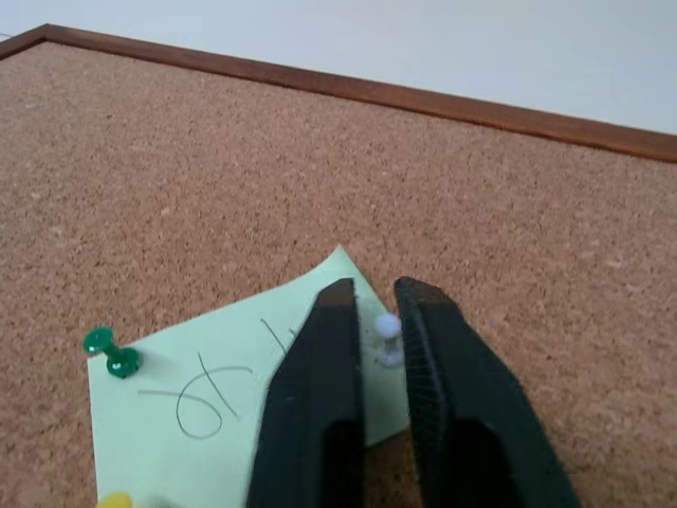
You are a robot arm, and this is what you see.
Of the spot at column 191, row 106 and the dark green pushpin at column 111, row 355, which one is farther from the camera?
The spot at column 191, row 106.

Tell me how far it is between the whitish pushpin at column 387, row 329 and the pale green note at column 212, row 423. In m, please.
0.05 meters.

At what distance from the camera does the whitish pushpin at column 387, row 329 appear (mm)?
105 millimeters.

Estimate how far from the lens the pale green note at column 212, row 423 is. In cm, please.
9 centimeters.

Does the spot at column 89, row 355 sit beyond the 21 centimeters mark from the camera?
No.

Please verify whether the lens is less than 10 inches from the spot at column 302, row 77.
Yes.

